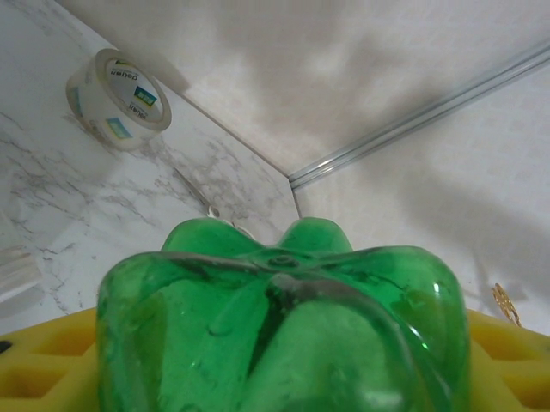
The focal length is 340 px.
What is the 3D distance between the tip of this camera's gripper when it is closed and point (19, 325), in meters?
0.222

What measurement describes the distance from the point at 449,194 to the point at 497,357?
0.704m

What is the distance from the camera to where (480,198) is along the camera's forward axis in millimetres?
656

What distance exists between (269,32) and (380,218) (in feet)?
1.494

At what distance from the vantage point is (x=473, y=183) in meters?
0.671

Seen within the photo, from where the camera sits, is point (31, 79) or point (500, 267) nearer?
point (31, 79)

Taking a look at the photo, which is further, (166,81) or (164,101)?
(166,81)

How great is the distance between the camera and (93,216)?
1.025ft

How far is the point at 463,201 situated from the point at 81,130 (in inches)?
26.40

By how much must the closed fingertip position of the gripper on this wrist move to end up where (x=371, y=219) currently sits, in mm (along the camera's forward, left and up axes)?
(666, -221, -4)

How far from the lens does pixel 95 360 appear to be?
60mm

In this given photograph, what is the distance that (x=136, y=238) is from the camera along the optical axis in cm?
34.7

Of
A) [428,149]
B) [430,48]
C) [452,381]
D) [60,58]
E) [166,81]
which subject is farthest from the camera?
[428,149]

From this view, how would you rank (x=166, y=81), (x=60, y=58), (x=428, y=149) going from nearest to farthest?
(x=60, y=58) → (x=166, y=81) → (x=428, y=149)

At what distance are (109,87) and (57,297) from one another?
0.204 m

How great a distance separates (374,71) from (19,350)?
661 mm

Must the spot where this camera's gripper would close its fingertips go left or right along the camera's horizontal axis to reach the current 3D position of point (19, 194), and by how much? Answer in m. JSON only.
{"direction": "left", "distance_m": 0.202}

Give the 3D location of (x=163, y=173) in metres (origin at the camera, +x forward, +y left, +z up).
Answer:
(0.431, 0.141, 0.039)

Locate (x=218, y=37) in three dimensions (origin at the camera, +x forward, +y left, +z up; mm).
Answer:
(489, 81, 245)

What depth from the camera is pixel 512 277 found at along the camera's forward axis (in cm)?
59.2

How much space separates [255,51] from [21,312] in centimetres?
45.5

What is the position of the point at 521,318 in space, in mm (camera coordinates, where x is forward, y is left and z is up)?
(569, -423, -194)

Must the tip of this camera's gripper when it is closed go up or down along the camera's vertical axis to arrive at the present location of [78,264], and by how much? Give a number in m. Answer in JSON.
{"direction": "down", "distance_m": 0.021}

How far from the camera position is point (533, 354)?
6.3cm

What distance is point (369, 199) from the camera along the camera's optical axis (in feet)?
2.555

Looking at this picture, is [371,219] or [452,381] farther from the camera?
[371,219]

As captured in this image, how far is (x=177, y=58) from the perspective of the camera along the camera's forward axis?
0.506 meters
